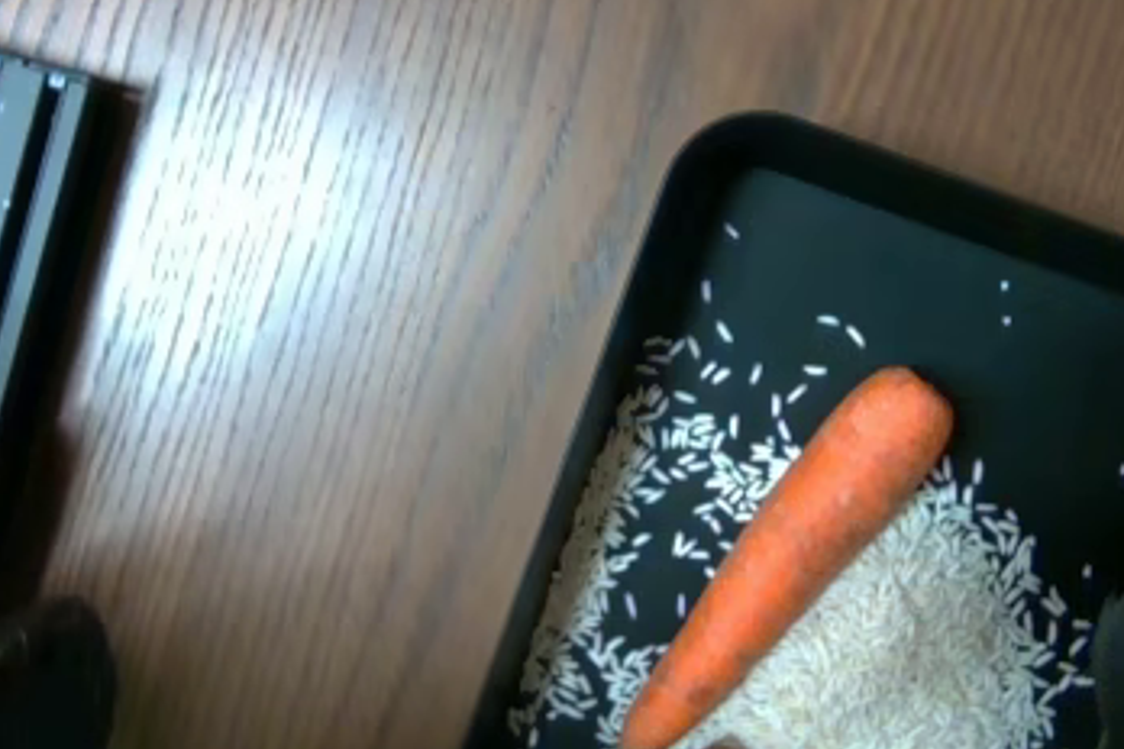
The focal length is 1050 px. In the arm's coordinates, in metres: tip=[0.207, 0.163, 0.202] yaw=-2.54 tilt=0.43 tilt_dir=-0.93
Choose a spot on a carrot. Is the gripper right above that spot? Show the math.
Carrot: pixel (844, 489)
Where the gripper would land: (614, 378)
Gap right in the picture ≈ 0.063 m
Gap up in the picture ≈ -0.027 m
Picture right, in the arm's axes = (cos(yaw), sin(yaw)) = (cos(-2.54), sin(-2.54)) = (-0.824, -0.566)
Picture up, in the arm's axes = (-sin(yaw), cos(yaw)) = (0.566, -0.824)
Move = gap right · picture right + gap up · picture up = 0.063 · (-0.824, -0.566) + (-0.027) · (0.566, -0.824) = (-0.067, -0.013) m
New position = tip + move = (0.207, 0.163) + (-0.067, -0.013) = (0.140, 0.150) m
Length of the move = √((-0.067)² + (-0.013)²) = 0.068 m
Lined up (within 0.02 m)? 0.068 ≥ 0.02, so no
